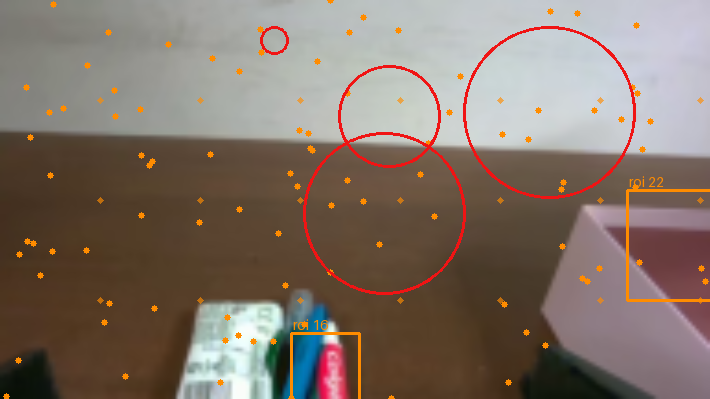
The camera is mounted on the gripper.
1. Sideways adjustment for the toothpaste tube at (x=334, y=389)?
0.8 inches right
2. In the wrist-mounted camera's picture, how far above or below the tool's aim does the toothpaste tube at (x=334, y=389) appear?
5.6 inches down
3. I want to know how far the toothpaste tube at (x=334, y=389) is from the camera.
10.7 inches
